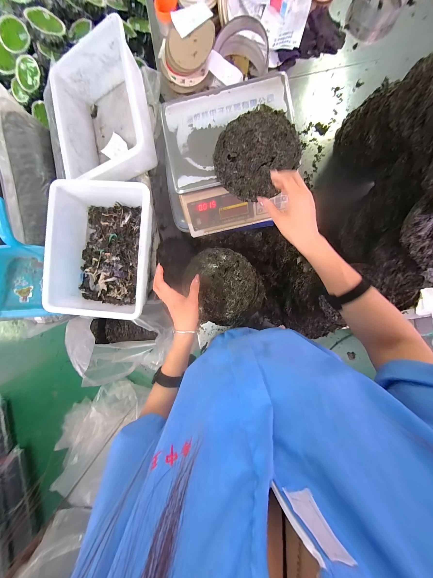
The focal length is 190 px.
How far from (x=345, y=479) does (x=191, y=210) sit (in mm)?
559

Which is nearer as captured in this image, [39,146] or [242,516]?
[242,516]

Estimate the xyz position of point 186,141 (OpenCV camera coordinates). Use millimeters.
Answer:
(-76, -371, 479)

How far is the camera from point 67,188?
530mm

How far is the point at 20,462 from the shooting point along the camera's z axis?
1440mm

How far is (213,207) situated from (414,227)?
0.488 meters

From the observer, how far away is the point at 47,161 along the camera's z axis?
64.9 cm

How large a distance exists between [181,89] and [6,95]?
31.05 inches

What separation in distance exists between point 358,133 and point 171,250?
0.686 m

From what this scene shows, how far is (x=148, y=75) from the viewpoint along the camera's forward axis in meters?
0.598

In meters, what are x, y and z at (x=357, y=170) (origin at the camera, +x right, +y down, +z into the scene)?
(0.508, -0.426, 0.685)

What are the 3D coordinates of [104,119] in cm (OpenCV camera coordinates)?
(-36.5, -55.4, 62.2)

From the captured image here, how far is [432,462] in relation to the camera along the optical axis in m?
0.162

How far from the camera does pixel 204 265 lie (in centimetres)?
52.6

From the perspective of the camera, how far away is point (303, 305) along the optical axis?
66.1 centimetres

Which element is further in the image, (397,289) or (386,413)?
(397,289)

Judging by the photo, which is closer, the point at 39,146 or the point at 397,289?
the point at 397,289

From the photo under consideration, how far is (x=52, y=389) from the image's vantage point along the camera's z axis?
1.532 meters

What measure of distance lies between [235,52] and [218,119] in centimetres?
47.8

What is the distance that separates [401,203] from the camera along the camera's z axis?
0.500 meters

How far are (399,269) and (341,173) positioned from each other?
1.447 ft

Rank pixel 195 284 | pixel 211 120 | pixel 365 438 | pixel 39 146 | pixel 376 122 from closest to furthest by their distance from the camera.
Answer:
pixel 365 438
pixel 195 284
pixel 211 120
pixel 376 122
pixel 39 146

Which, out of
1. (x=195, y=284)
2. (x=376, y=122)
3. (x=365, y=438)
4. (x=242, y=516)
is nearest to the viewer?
(x=242, y=516)
